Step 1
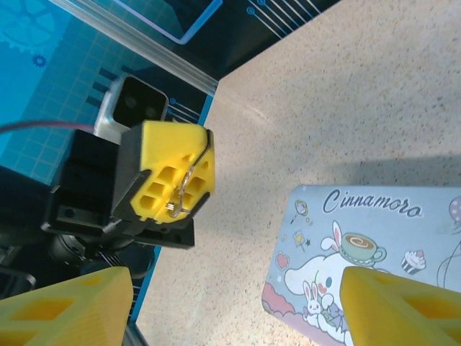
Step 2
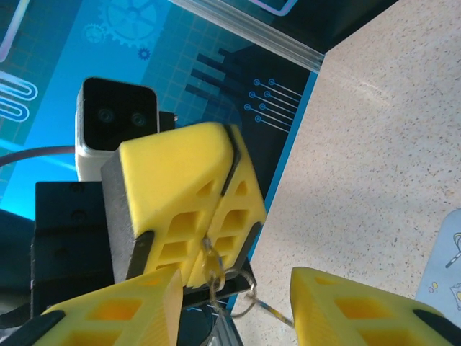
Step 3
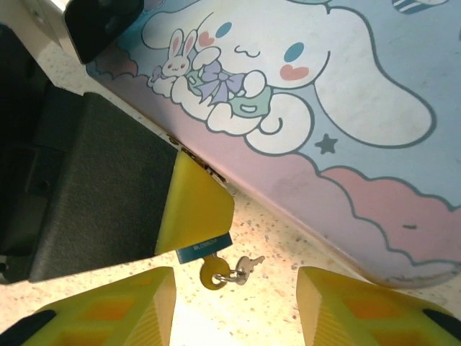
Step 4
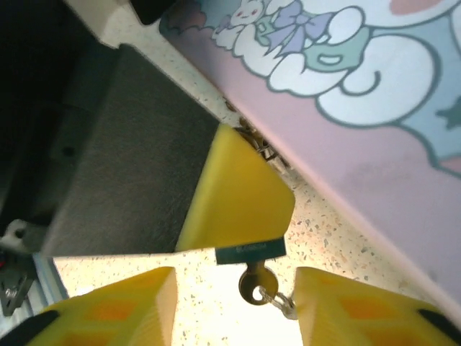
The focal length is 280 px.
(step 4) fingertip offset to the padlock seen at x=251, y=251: right by 0.005 m, up by 0.010 m and forward by 0.003 m
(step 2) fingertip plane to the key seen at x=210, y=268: 0.010 m
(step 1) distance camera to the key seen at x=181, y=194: 0.170 m
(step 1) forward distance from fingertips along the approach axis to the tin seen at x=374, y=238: 0.098 m
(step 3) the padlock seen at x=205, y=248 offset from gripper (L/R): left by 0.012 m
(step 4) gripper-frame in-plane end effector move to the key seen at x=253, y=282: right by 0.007 m and down by 0.006 m
